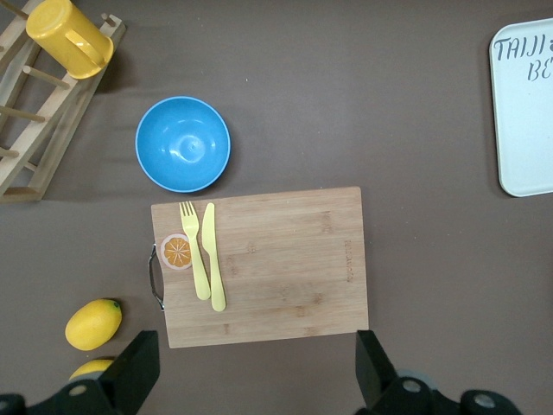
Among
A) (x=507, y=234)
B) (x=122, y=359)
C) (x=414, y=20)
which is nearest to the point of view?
(x=122, y=359)

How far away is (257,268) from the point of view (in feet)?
1.750

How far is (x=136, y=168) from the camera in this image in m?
0.526

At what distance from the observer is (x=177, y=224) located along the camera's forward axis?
52.3 centimetres

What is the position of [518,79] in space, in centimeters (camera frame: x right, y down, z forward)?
(37.7, -20.6, 52.2)

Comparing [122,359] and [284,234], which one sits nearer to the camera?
[122,359]

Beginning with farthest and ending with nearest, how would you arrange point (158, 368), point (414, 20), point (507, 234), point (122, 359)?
1. point (507, 234)
2. point (414, 20)
3. point (158, 368)
4. point (122, 359)

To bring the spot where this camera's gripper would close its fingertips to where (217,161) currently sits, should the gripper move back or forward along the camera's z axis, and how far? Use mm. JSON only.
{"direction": "forward", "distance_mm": 337}

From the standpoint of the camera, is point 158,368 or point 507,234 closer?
point 158,368

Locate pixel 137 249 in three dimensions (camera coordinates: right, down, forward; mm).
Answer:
(-228, 62, 539)

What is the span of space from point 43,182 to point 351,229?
18.98 inches

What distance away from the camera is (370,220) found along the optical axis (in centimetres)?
54.1

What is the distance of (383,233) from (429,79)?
254mm

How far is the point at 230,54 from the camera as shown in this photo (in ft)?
1.679

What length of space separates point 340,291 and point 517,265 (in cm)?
30.1

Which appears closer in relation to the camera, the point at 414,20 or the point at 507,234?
the point at 414,20

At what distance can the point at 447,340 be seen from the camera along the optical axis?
1.846 feet

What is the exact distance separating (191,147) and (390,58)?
0.338 m

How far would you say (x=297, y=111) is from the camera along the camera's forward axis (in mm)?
522

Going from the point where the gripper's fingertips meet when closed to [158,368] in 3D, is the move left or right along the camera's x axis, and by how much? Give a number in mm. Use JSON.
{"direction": "left", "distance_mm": 44}

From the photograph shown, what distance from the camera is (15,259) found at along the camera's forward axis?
1.762 feet

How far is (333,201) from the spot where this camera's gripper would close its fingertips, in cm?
38.0

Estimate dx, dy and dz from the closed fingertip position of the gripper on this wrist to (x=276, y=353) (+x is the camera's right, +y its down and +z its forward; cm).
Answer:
(0.5, 17.6, 39.5)

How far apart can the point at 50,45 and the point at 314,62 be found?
1.156 feet

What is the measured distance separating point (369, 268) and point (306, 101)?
0.286 meters

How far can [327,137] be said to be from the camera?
0.527m

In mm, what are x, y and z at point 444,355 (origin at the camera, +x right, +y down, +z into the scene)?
(281, 246, 565)
